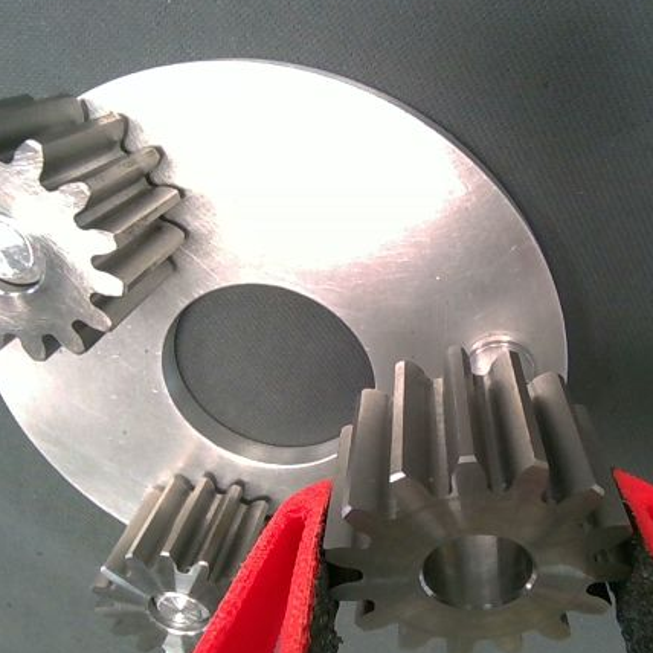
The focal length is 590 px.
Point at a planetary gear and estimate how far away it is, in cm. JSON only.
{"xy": [173, 563], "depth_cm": 12.9}
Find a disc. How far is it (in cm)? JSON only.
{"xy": [325, 196], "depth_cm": 11.3}
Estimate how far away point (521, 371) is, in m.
0.086
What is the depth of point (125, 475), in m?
0.151
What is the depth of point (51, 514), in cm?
17.2
